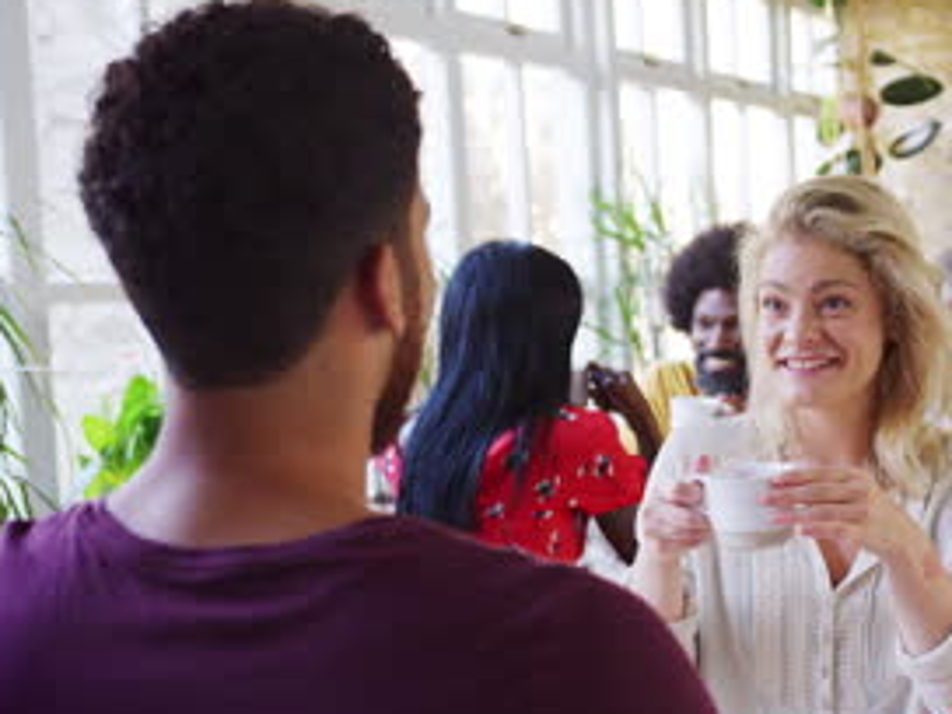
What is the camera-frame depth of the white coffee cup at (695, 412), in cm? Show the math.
Edges: (669, 422), (729, 406)
Actual span across the line of sight ~ 10.8 cm
Span in pixels = sqrt((729 - 669)**2 + (422 - 406)**2) = 62 px
Focal length ~ 1720 px
Distance = focal length * actual span / span in pixels = 1720 * 10.8 / 62 = 299.6 cm
